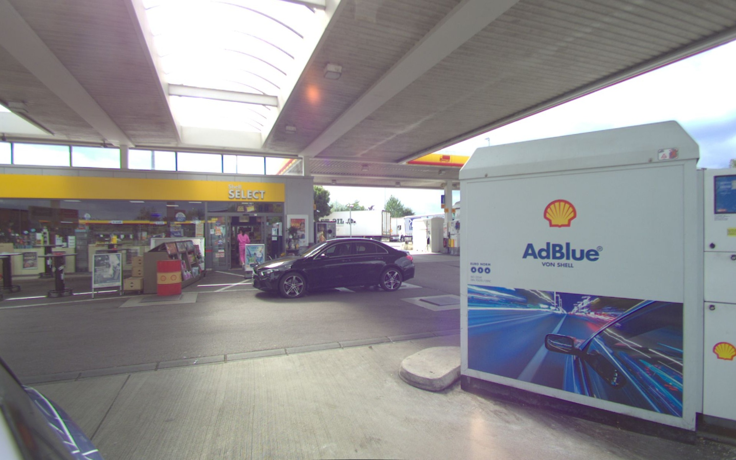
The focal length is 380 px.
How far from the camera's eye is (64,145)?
1441cm

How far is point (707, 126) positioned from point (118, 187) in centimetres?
1678

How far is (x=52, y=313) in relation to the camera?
8.13m

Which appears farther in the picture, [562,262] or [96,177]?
[96,177]

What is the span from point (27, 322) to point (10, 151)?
10200 mm

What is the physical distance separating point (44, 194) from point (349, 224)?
31.6m

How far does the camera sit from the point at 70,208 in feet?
57.9

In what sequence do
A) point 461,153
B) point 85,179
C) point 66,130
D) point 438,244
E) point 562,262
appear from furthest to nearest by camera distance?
point 438,244 → point 461,153 → point 85,179 → point 66,130 → point 562,262

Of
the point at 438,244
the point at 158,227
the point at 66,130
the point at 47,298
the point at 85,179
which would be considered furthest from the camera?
the point at 438,244

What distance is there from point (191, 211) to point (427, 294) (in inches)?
713

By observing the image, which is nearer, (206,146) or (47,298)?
(47,298)

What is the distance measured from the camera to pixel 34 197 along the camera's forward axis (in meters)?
13.7

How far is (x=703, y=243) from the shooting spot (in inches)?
103

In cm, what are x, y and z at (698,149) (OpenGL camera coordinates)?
(231, 53, -263)

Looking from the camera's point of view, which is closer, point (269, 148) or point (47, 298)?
point (47, 298)

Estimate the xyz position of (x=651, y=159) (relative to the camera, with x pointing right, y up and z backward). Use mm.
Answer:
(2114, 491, -2798)

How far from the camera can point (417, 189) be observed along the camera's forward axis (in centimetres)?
3071

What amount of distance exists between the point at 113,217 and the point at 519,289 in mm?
22636

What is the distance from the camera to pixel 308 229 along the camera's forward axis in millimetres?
17249

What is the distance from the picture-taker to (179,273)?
32.9 ft

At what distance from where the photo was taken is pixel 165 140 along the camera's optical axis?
14472 millimetres

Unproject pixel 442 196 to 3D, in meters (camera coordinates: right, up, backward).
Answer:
(5.52, 2.18, -26.22)

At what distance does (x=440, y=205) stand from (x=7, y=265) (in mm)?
21751
